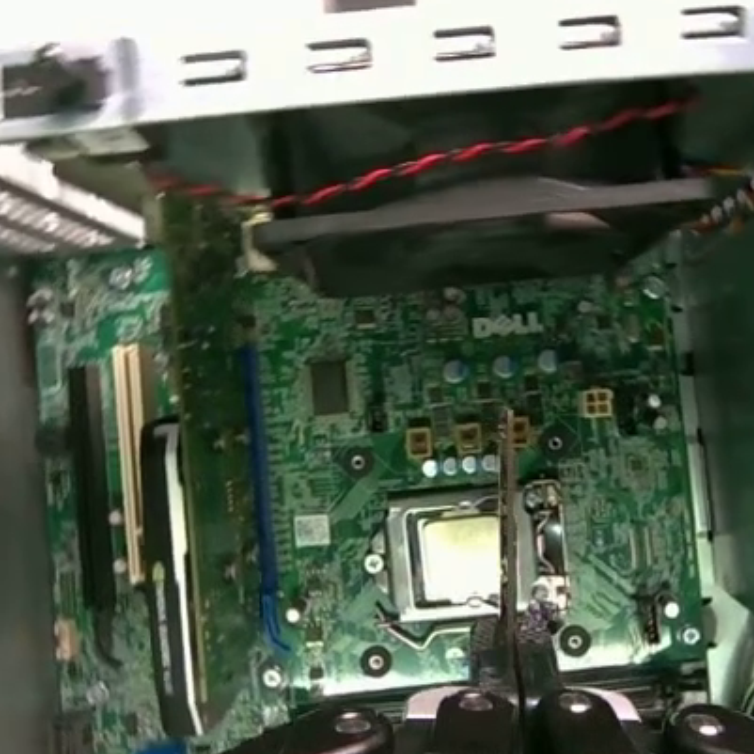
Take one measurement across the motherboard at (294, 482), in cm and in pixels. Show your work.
Physical span ≈ 24.3 cm
Edges: (49, 507), (683, 444)
Apparent span = √((683 - 49)² + (507 - 444)²) = 637 px
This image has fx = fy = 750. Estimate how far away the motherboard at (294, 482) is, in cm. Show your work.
Distance = focal length × physical span / apparent span = 750 × 24.3 / 637 = 28.6 cm
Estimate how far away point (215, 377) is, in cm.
24.2
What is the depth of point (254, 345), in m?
0.284
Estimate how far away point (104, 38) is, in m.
0.129
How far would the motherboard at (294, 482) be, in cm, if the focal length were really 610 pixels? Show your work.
Distance = focal length × physical span / apparent span = 610 × 24.3 / 637 = 23.3 cm
